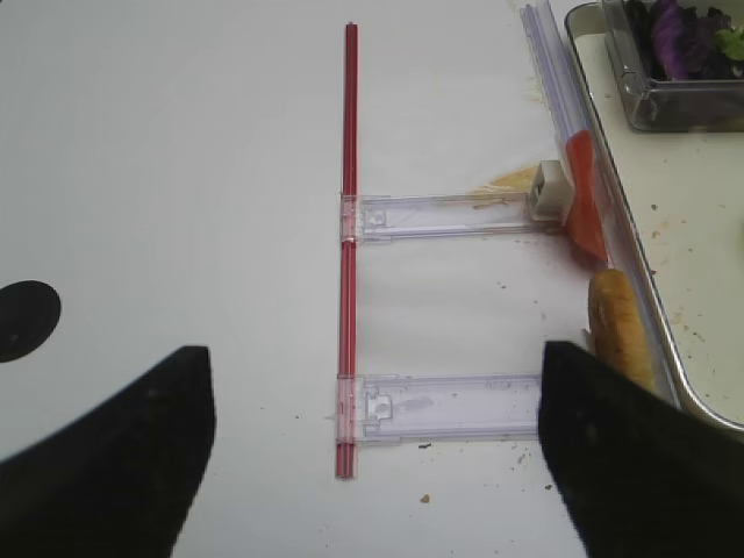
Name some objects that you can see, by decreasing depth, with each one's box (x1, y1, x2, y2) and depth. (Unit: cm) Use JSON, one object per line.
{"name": "metal tray", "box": [565, 2, 744, 435], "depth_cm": 49.1}
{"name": "clear plastic container", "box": [601, 0, 744, 131], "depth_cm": 41.5}
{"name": "clear plastic rail", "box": [342, 192, 560, 242], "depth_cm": 41.0}
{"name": "black round disc", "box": [0, 280, 62, 363], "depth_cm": 38.6}
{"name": "red plastic piece", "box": [566, 130, 608, 263], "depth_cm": 36.1}
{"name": "clear plastic rail", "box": [337, 375, 541, 444], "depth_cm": 33.4}
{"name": "red rod", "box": [336, 23, 358, 479], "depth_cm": 32.0}

